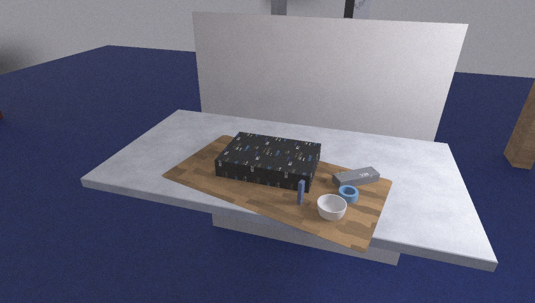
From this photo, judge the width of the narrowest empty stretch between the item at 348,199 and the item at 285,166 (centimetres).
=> 7
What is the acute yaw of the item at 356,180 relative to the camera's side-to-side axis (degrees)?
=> 19
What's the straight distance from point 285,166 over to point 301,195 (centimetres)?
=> 10
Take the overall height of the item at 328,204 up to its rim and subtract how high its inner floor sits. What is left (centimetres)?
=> 2
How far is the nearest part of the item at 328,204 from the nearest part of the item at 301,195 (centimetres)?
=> 4
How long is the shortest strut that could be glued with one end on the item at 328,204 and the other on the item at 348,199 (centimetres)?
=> 2
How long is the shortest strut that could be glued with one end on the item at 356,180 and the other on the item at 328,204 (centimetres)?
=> 6
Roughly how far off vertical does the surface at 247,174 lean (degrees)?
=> 0
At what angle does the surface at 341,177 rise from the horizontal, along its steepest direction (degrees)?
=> 1
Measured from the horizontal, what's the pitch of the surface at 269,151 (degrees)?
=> 0
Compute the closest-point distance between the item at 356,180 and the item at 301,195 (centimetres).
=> 11
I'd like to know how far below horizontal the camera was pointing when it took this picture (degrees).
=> 30
